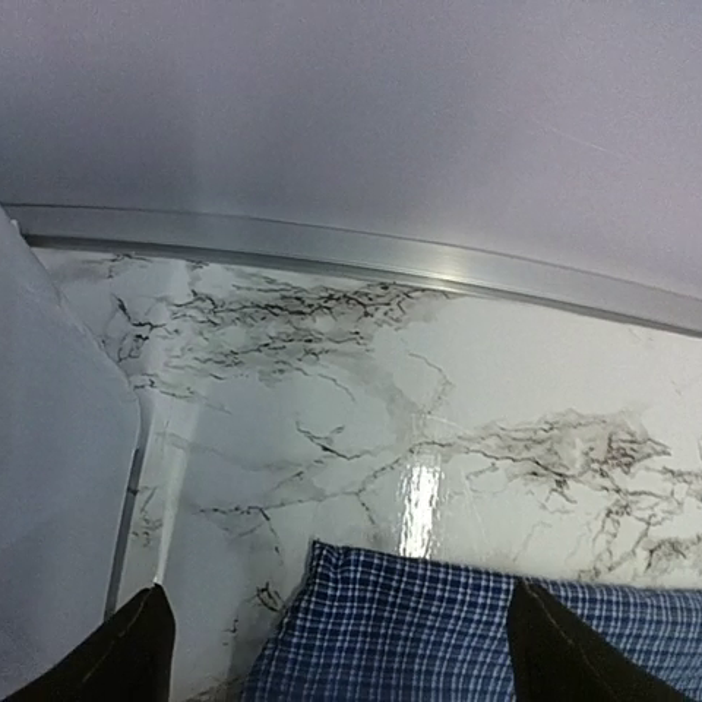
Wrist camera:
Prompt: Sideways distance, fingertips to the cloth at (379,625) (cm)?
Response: right 1.6

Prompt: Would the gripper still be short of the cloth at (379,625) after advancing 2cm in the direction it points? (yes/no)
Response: Yes.

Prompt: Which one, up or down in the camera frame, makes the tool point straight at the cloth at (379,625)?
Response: down

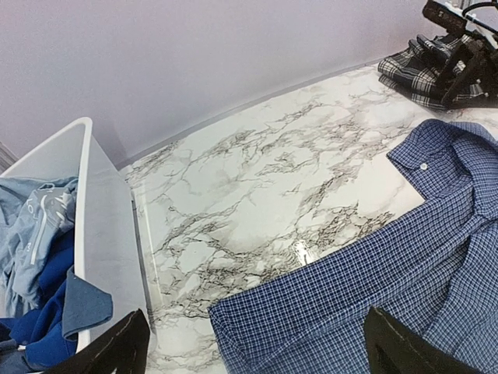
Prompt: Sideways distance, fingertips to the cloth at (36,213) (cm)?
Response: left 28.7

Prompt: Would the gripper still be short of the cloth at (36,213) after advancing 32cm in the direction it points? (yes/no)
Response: No.

